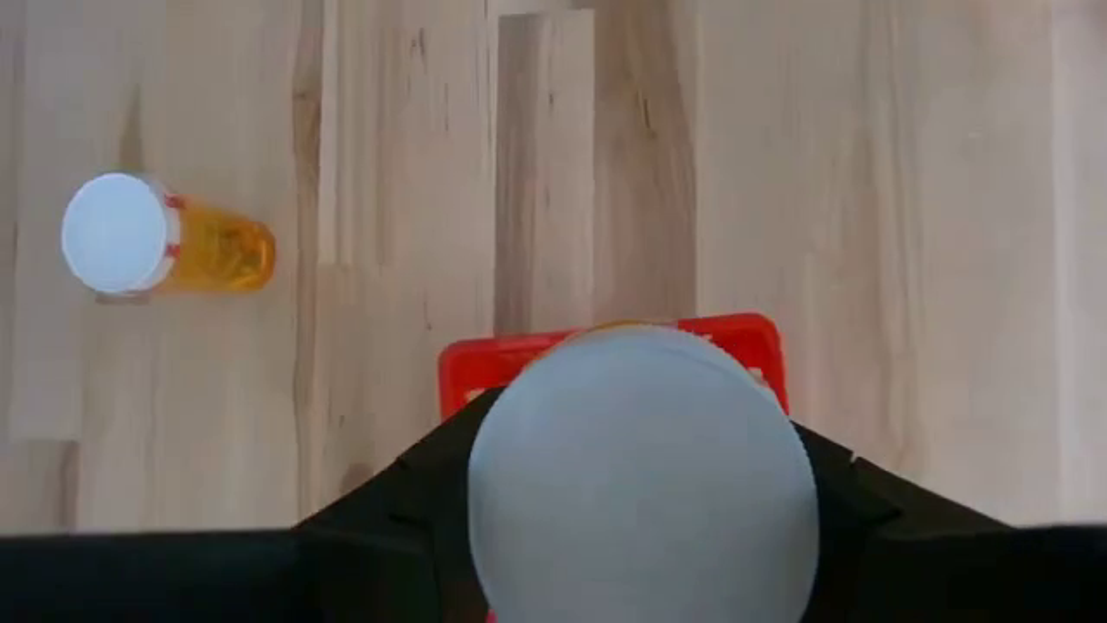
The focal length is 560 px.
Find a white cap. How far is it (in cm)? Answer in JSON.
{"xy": [121, 227], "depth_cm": 20.7}
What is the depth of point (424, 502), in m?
0.063
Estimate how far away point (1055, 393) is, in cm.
21.1
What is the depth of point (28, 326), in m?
0.294
